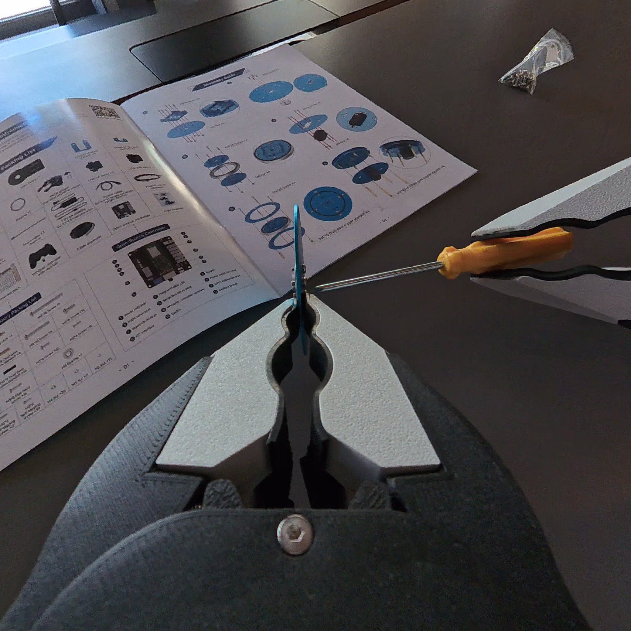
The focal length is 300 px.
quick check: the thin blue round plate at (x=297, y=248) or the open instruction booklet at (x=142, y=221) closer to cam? the thin blue round plate
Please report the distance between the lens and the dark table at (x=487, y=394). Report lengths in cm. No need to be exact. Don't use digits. eighteen centimetres
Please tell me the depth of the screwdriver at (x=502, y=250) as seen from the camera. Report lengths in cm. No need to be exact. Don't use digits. sixteen centimetres
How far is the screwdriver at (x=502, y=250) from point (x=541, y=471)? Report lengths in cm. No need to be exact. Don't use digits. twelve centimetres
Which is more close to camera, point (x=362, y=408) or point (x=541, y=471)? point (x=362, y=408)
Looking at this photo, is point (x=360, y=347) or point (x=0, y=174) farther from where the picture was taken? point (x=0, y=174)
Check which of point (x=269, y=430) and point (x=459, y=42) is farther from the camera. point (x=459, y=42)
